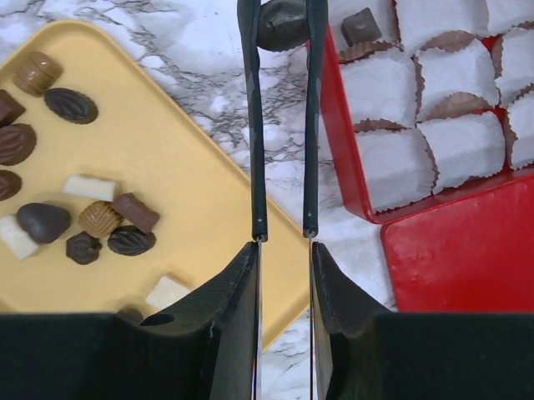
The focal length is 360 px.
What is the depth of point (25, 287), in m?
0.294
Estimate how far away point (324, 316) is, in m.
0.076
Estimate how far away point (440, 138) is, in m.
0.344
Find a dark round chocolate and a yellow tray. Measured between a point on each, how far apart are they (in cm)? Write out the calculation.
Dark round chocolate: at (43, 218), depth ≈ 27.2 cm
Yellow tray: at (144, 147), depth ≈ 29.9 cm
Offset across the image ≈ 8.7 cm
Depth offset = 29.9 - 27.2 = 2.7 cm
Total distance = √(offset across the image² + depth offset²) = √(8.7² + 2.7²) = 9.1 cm
